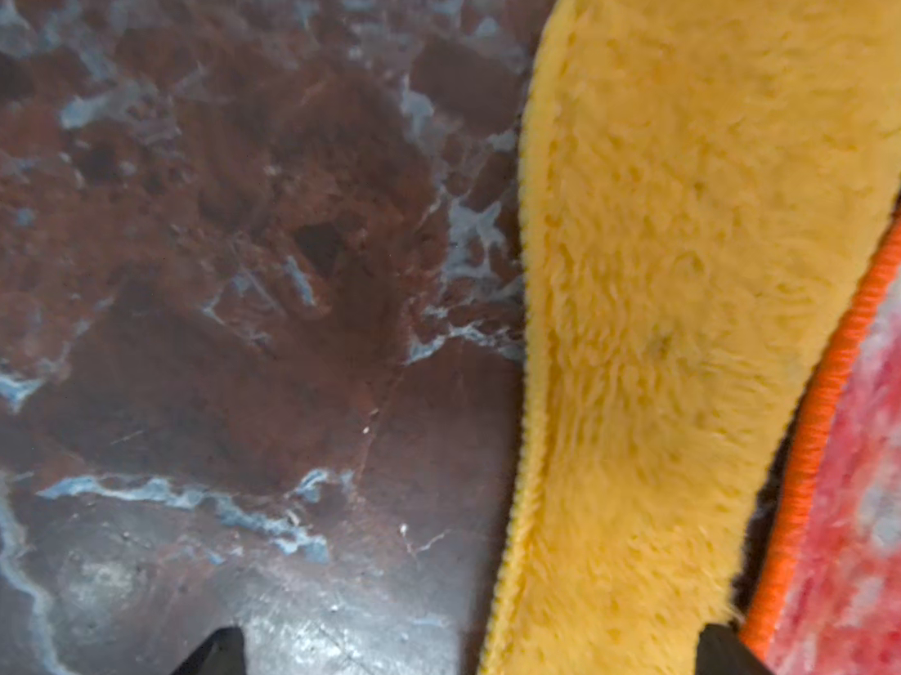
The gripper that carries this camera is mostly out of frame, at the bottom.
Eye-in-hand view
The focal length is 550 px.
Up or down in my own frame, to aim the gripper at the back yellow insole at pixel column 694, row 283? up
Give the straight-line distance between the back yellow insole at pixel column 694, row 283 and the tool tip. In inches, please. 3.0 in
